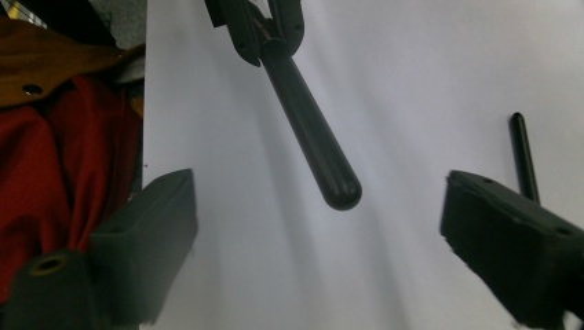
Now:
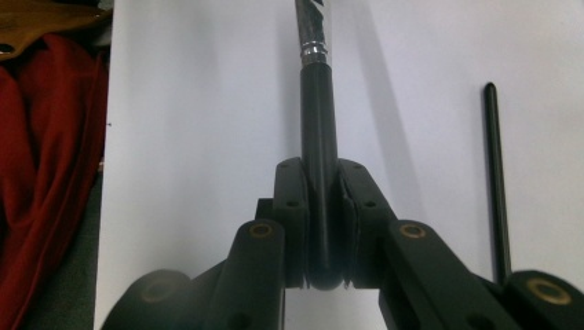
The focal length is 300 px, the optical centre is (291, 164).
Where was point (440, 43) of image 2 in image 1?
[463, 76]
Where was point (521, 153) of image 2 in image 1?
[554, 180]
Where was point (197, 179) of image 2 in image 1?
[235, 216]
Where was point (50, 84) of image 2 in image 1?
[79, 124]
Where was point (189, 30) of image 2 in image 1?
[219, 72]
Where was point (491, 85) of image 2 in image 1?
[518, 115]
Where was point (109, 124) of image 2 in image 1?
[145, 165]
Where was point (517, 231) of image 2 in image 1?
hidden
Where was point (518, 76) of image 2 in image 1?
[543, 105]
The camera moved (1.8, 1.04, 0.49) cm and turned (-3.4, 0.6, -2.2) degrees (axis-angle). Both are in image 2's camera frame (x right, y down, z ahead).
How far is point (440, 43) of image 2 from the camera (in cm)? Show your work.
In image 1: (463, 76)
Lens distortion: small
With the camera's turn undone = (463, 76) rotated by (3.4, -0.6, 2.2) degrees = (466, 64)
Parallax in x = 466 − 440 = 26 px
Pixels from centre = 466 − 291 = 175 px
Depth = (focal length × move right − pixels from centre × move ahead) ÷ parallax = (300 × 1.8 − 175 × 0.49) ÷ 26 = (540 − 85.75) ÷ 26 = 454.25 ÷ 26 = 17.5 cm
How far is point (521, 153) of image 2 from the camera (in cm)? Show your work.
In image 1: (554, 180)
Lens distortion: small
With the camera's turn undone = (554, 180) rotated by (3.4, -0.6, 2.2) degrees = (547, 172)
Parallax in x = 547 − 521 = 26 px
Pixels from centre = 547 − 291 = 256 px
Depth = (focal length × move right − pixels from centre × move ahead) ÷ parallax = (300 × 1.8 − 256 × 0.49) ÷ 26 = (540 − 125.44) ÷ 26 = 414.56 ÷ 26 = 15.9 cm
